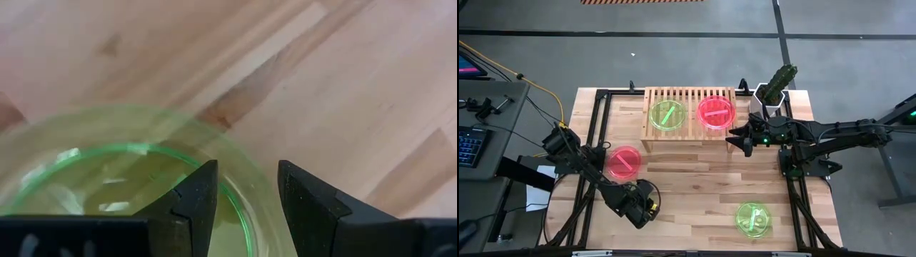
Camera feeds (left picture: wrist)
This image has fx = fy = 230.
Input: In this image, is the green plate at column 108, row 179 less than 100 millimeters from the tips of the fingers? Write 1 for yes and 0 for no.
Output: 1
